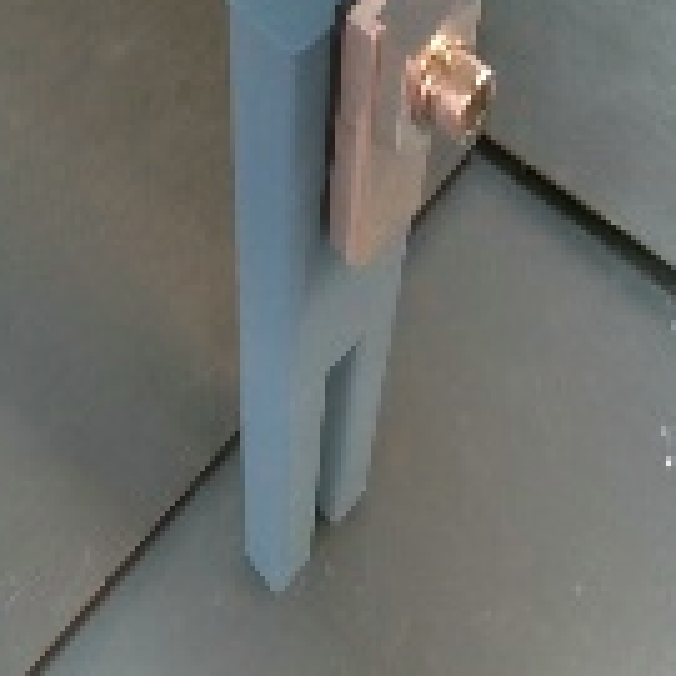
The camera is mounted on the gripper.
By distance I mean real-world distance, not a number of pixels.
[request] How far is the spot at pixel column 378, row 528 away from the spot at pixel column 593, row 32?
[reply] Approximately 0.163 m.
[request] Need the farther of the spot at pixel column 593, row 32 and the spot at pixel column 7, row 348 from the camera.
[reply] The spot at pixel column 593, row 32.
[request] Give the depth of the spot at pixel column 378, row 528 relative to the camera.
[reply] Approximately 0.245 m.
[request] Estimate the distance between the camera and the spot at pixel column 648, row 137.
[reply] Approximately 0.291 m.
